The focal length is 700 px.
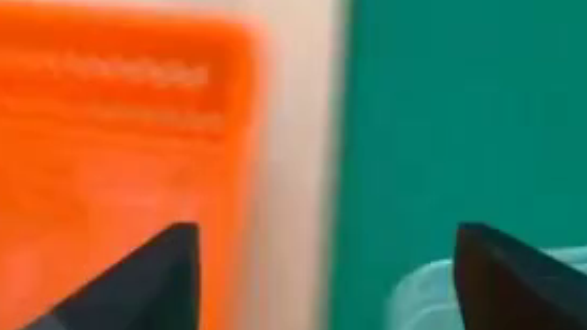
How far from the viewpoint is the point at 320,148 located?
0.667ft

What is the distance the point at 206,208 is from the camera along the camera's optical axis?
19.9cm

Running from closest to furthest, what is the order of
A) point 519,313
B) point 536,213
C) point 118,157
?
1. point 519,313
2. point 118,157
3. point 536,213

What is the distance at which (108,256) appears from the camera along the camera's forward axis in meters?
0.196

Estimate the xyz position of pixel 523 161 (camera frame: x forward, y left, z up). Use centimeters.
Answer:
(35.6, -11.6, 0.2)

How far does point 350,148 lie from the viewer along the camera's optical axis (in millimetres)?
362

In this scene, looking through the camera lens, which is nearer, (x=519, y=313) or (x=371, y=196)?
(x=519, y=313)

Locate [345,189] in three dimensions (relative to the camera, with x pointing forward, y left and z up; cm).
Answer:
(35.7, -2.6, -1.2)

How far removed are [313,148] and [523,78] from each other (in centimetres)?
20.6

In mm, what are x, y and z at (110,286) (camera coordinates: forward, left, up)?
(82, 22, -14)

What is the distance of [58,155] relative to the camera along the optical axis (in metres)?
0.205

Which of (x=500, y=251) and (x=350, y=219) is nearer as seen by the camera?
(x=500, y=251)

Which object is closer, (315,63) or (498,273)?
(498,273)

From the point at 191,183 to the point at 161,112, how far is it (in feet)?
0.075

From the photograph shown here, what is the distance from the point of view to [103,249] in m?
0.197

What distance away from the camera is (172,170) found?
20.3 cm

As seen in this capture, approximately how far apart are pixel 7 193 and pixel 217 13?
0.084 meters

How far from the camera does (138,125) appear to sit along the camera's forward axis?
205mm

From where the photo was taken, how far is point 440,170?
357mm

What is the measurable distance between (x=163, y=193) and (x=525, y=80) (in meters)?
0.237

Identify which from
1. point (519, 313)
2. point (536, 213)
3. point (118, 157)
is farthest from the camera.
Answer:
point (536, 213)

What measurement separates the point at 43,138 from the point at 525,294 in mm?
162

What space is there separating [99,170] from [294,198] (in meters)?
0.058
